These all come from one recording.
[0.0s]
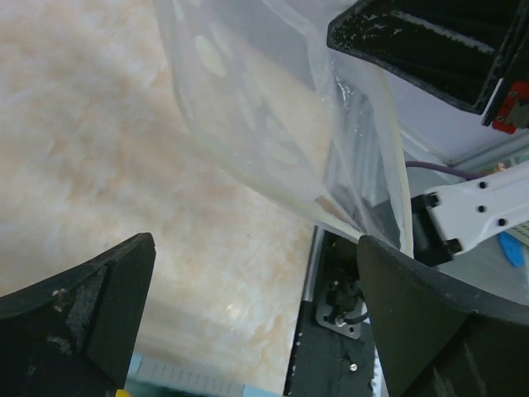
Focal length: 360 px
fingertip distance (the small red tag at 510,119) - 102 millimeters.
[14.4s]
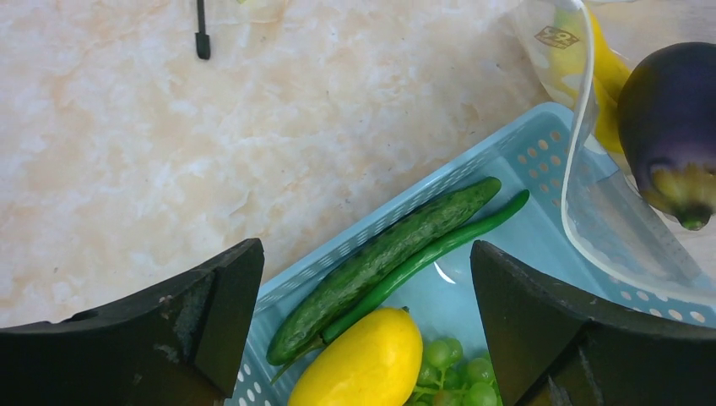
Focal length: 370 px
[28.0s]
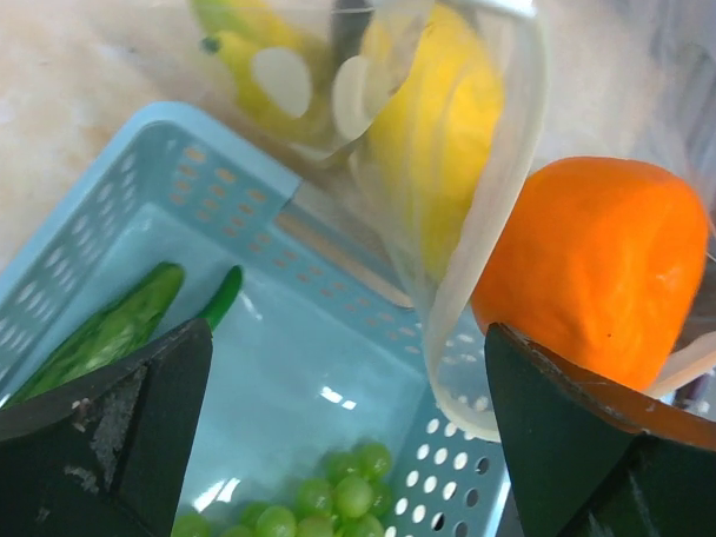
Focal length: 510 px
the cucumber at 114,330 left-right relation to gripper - Left.
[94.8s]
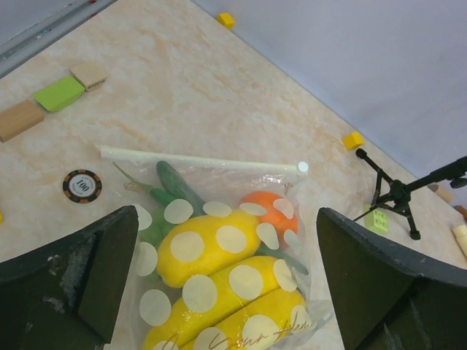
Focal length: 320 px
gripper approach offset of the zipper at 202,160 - 205 millimeters.
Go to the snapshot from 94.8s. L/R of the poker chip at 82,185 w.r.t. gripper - Left.
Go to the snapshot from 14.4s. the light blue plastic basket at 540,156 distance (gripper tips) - 194 millimeters.
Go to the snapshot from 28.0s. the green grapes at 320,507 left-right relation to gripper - Left.
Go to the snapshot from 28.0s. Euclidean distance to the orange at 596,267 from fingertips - 70 millimeters.
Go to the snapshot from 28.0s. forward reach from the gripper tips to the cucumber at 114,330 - 40 millimeters.
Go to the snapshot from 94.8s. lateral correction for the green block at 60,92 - Left.
